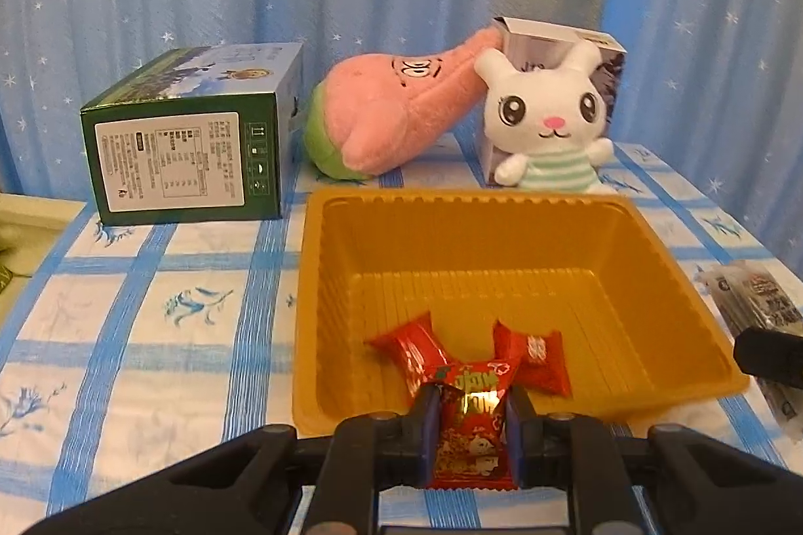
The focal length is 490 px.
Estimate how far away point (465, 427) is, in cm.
13.8
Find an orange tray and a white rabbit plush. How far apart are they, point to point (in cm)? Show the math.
Orange tray: at (577, 265), depth ≈ 43.3 cm
White rabbit plush: at (544, 117), depth ≈ 44.3 cm
Difference across the image ≈ 14.3 cm
Depth difference = 44.3 − 43.3 = 1.0 cm
Total distance = √(difference across the image² + depth difference²) = √(14.3² + 1.0²) = 14.3 cm
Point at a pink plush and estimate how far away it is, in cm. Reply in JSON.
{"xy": [380, 107], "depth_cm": 46.8}
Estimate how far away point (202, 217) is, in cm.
42.3
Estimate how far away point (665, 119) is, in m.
0.761
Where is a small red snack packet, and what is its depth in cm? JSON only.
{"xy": [540, 353], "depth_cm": 31.5}
